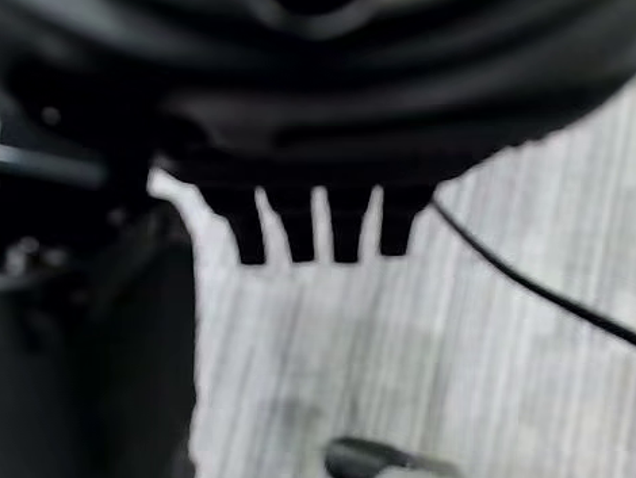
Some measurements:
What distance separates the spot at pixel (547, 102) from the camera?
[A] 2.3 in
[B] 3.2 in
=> B
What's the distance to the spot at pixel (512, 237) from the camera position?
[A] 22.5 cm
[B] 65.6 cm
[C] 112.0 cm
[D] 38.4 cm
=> B
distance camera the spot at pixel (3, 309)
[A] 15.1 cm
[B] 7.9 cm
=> A
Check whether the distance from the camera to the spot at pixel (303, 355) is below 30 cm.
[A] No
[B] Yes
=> A
